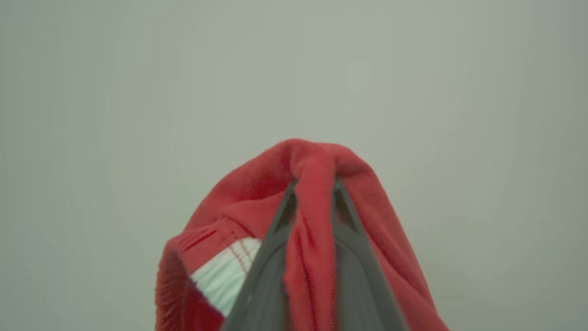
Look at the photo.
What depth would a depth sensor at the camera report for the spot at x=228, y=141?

Approximately 45.3 cm

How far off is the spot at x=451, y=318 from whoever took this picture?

Approximately 45.7 cm

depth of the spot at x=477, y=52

Approximately 45.4 cm

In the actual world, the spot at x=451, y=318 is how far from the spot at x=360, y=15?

Approximately 49.7 cm

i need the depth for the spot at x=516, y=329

Approximately 45.9 cm

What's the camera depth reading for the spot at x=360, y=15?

Approximately 44.7 cm

